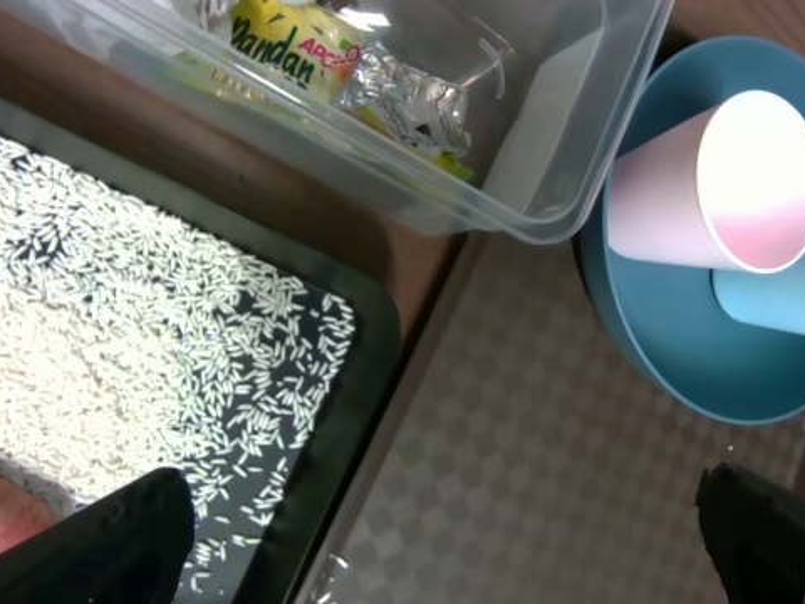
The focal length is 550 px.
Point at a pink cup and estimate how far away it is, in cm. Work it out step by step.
Location: (696, 225)
Opposite edges: (709, 268), (725, 101)
Apparent size = sqrt((725 - 709)^2 + (268 - 101)^2) = 168 px
Real size: about 7.1 cm
Depth = focal length * real size / apparent size = 550 * 7.1 / 168 = 23.2 cm
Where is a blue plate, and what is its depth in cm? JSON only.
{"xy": [748, 374], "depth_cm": 31.6}
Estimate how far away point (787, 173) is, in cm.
25.1
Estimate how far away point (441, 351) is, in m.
0.270
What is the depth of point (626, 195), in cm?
27.3
